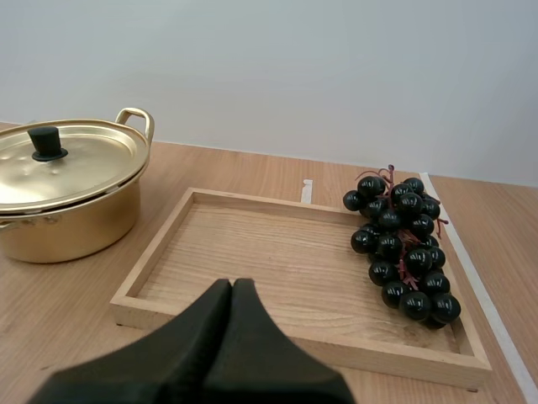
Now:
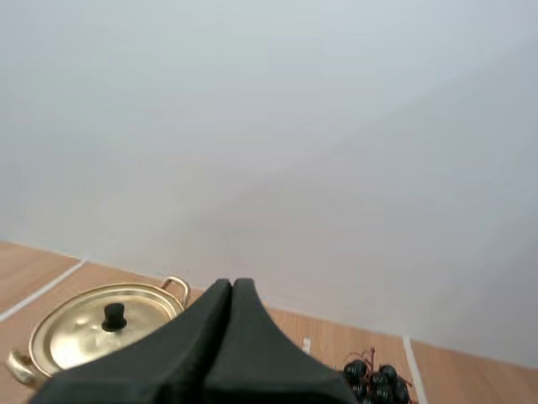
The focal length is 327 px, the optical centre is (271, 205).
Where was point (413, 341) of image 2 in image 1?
[431, 175]
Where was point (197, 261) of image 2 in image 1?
[165, 106]
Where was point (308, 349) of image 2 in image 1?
[309, 190]
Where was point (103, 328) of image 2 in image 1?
[34, 158]
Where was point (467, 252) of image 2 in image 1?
[513, 42]
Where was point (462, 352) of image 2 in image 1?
[488, 182]
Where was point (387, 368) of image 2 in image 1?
[412, 180]
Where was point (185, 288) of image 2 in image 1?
[146, 118]
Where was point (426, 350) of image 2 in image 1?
[448, 182]
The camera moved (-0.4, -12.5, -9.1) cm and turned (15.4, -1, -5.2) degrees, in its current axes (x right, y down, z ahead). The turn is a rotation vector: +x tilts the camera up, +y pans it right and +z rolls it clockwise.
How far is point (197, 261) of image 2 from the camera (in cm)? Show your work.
Same point in image 1: (165, 106)
Lens distortion: small
With the camera's turn undone = (165, 106) rotated by (-15.4, 1, 5.2) degrees = (181, 189)
Parallax in y = 189 − 261 = -72 px
Pixels from centre = 189 − 205 = -16 px
Depth = (focal length × move down − pixels from centre × move ahead) ÷ parallax = (327 × (-12.5) − (-16) × (-9.1)) ÷ (-72) = (-4087.5 − 145.6) ÷ (-72) = -4233.1 ÷ (-72) = 58.8 cm
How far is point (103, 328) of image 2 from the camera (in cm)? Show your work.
Same point in image 1: (34, 158)
Lens distortion: small
With the camera's turn undone = (34, 158) rotated by (-15.4, 1, 5.2) degrees = (46, 226)
Parallax in y = 226 − 328 = -102 px
Pixels from centre = 226 − 205 = 21 px
Depth = (focal length × move down − pixels from centre × move ahead) ÷ parallax = (327 × (-12.5) − 21 × (-9.1)) ÷ (-102) = (-4087.5 − (-191.1)) ÷ (-102) = -3896.4 ÷ (-102) = 38.2 cm
